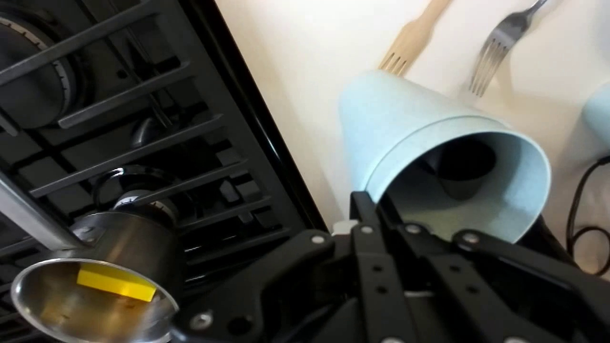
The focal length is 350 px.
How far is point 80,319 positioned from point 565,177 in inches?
21.78

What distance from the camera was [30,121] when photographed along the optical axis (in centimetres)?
34.5

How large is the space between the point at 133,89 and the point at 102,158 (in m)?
0.137

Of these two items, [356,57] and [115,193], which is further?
[115,193]

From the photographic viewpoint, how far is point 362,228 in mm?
128

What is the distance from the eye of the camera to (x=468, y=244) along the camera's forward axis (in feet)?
0.383

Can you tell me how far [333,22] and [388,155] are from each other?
0.181 m

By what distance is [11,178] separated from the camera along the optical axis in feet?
0.880

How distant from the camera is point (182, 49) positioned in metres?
0.277

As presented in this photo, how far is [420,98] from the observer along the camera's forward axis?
197 millimetres

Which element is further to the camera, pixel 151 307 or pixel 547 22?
pixel 151 307

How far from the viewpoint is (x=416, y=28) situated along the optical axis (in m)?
0.302

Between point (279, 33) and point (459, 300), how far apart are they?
0.892ft

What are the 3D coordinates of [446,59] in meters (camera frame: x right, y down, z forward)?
(0.127, -0.104, 0.318)

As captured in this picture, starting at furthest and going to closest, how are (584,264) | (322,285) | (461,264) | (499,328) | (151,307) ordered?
1. (584,264)
2. (151,307)
3. (322,285)
4. (461,264)
5. (499,328)

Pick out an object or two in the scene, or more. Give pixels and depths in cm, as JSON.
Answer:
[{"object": "saucepan", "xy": [137, 238], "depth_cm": 34.3}]

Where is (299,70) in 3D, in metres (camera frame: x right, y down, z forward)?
(-0.007, -0.095, 0.322)

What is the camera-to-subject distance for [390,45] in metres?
0.310
